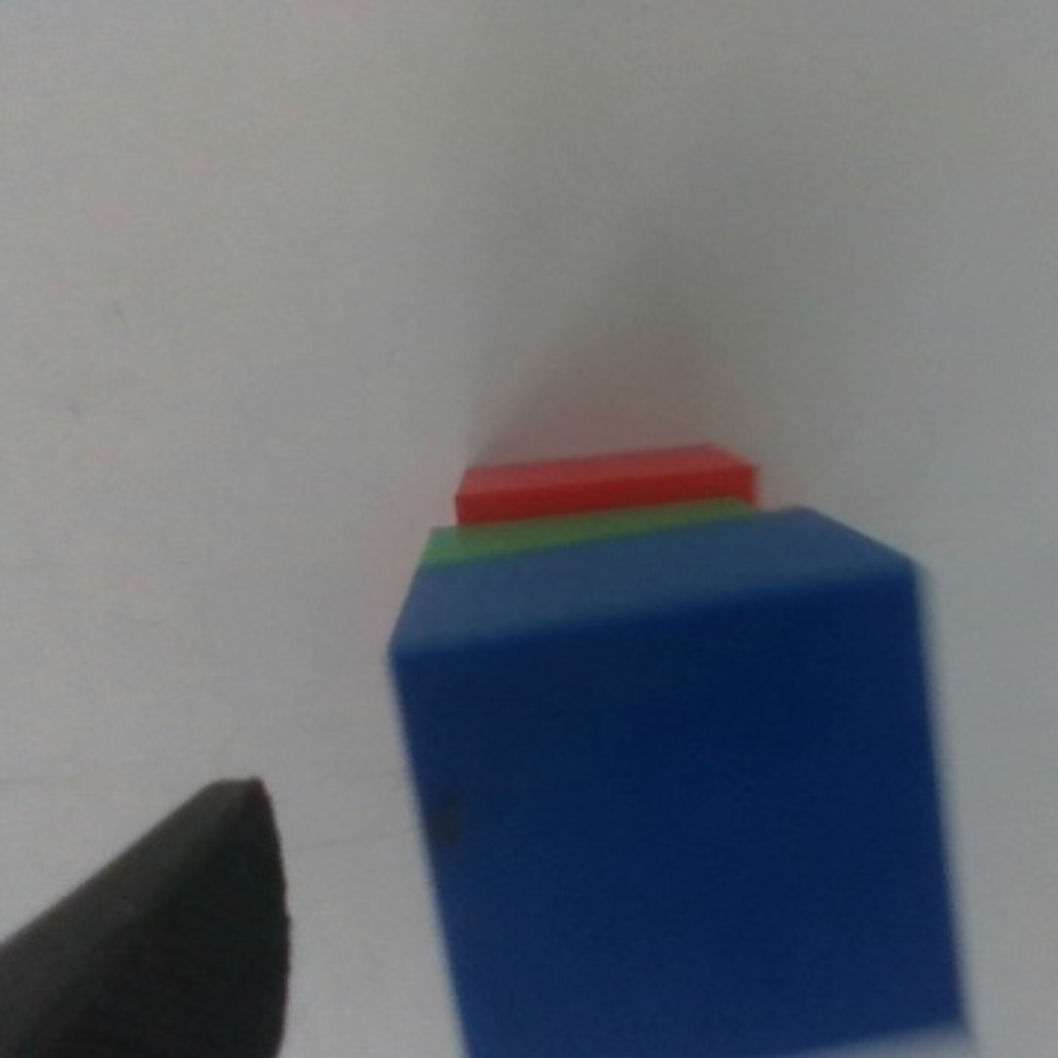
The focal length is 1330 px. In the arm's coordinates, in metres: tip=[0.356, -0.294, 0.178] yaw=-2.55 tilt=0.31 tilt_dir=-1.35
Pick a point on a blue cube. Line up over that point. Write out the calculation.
Blue cube: pixel (674, 777)
Spot straight below the gripper: (660, 739)
Error right in the picture ≈ 0.002 m
Error up in the picture ≈ -0.005 m
Picture right, in the arm's axes = (cos(yaw), sin(yaw)) = (cos(-2.55), sin(-2.55)) = (-0.830, -0.558)
Picture up, in the arm's axes = (-sin(yaw), cos(yaw)) = (0.558, -0.830)
Move = error right × picture right + error up × picture up = 0.002 × (-0.830, -0.558) + (-0.005) × (0.558, -0.830) = (-0.004, 0.003) m
Target = tip + move = (0.356, -0.294) + (-0.004, 0.003) = (0.352, -0.291) m
Length of the move = √((-0.004)² + 0.003²) = 0.005 m
Lined up before the move (within 0.02 m)? 0.005 < 0.02, so yes
